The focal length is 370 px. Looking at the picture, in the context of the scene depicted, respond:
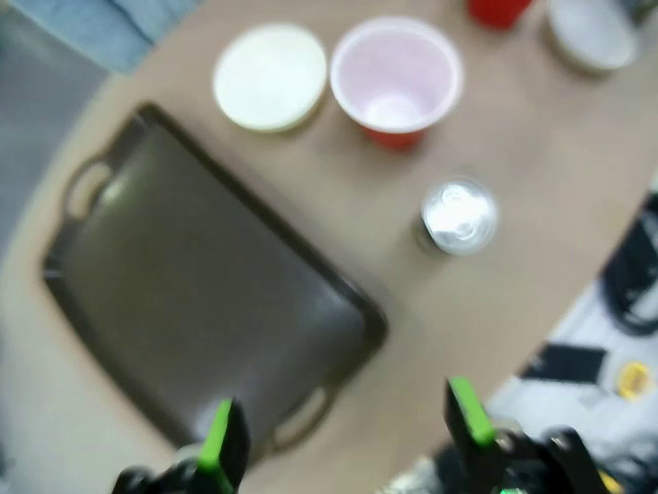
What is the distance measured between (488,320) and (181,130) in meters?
0.374

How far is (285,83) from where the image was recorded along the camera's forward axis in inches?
13.86

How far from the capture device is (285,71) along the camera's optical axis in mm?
350

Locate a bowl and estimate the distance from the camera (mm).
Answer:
(269, 77), 354 mm

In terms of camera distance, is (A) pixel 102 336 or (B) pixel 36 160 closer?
(A) pixel 102 336

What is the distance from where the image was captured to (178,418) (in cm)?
38.1

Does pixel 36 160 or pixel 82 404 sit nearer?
pixel 82 404

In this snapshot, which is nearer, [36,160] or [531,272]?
[531,272]

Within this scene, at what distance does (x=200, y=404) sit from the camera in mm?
374

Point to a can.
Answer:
(458, 216)

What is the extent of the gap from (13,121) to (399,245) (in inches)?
69.90

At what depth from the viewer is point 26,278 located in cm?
40.5

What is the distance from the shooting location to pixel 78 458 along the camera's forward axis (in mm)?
409

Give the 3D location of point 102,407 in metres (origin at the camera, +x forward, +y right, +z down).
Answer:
(0.400, -0.284, 0.197)

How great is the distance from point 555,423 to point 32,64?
216.0cm

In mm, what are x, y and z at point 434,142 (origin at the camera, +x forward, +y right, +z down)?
(336, 109, -108)

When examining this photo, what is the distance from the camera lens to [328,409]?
14.16 inches

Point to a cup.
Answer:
[396, 75]

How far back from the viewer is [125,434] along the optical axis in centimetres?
39.6

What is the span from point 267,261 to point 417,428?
0.225 m
